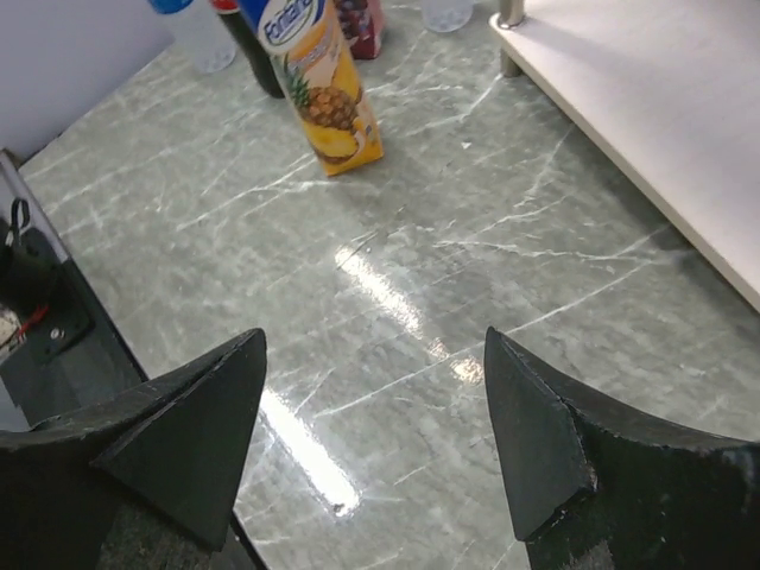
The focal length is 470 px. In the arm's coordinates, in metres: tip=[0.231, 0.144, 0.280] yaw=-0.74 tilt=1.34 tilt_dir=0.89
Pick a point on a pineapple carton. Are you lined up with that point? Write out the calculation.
Pineapple carton: at (299, 32)
Where the gripper would land if lowered straight down: (458, 445)
Offset right in the picture: about -0.091 m
Offset up in the picture: about 0.297 m
Picture right, in the arm's axes = (cos(yaw), sin(yaw)) = (cos(-0.74), sin(-0.74)) = (0.738, -0.674)
Picture up, in the arm's axes = (-sin(yaw), cos(yaw)) = (0.674, 0.738)
Move = offset right * picture right + offset up * picture up = -0.091 * (0.738, -0.674) + 0.297 * (0.674, 0.738) = (0.133, 0.281) m
New position = tip + move = (0.231, 0.144) + (0.133, 0.281) = (0.364, 0.425) m
Distance to move = sqrt(0.133^2 + 0.281^2) = 0.311 m
Lined up (within 0.02 m)? 0.311 >= 0.02, so no
